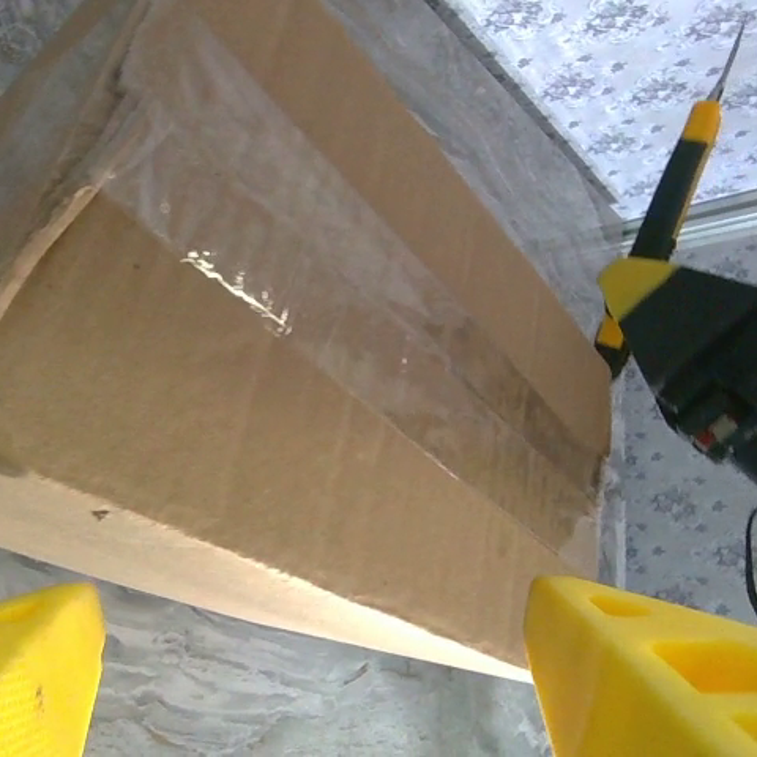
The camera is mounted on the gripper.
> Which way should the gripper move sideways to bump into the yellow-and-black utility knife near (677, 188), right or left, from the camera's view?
right
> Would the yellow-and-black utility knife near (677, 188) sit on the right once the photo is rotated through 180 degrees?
no
